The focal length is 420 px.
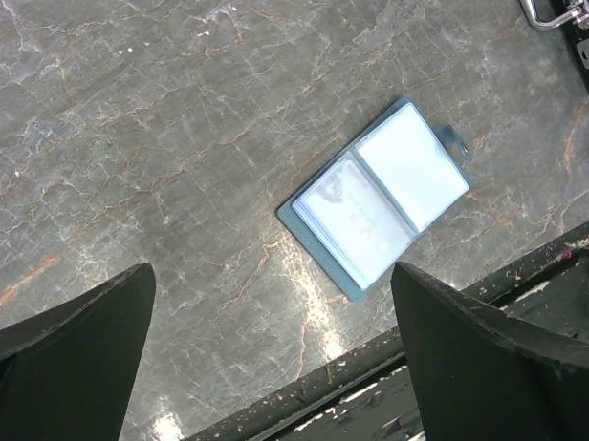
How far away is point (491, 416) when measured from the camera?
82mm

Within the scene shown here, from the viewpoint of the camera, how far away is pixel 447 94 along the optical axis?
0.39 meters

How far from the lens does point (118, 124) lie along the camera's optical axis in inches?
11.88

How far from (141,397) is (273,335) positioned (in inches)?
4.30

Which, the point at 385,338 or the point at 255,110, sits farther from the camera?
the point at 385,338

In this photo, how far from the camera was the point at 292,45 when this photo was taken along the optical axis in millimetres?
345

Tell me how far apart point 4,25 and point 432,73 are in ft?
1.14

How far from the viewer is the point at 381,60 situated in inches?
14.57

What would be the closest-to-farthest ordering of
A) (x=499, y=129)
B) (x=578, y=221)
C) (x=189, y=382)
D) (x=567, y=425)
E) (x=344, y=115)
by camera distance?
(x=567, y=425)
(x=189, y=382)
(x=344, y=115)
(x=499, y=129)
(x=578, y=221)

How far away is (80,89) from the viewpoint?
294 mm

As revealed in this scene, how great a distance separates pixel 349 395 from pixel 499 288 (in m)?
0.18

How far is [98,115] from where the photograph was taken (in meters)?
0.30

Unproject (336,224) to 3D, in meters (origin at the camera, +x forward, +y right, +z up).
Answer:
(0.340, 0.034, -0.004)

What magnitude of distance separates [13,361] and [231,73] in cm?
29.7

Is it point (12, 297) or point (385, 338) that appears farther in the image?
point (385, 338)

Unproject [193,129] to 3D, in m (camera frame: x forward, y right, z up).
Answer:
(0.318, -0.078, 0.071)

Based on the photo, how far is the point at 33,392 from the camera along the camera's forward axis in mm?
73

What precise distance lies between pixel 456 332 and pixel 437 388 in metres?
0.02

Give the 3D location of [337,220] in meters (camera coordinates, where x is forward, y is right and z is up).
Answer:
(0.341, 0.034, 0.000)

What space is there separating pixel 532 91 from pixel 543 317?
0.742 feet

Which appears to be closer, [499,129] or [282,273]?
[282,273]

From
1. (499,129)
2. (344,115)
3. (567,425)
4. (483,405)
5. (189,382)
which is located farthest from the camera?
(499,129)

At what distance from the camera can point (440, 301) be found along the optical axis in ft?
0.35
